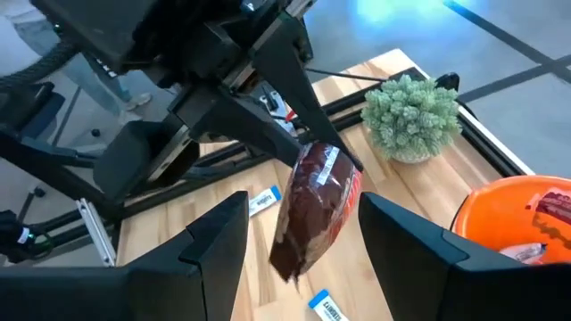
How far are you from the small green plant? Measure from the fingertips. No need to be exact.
38 centimeters.

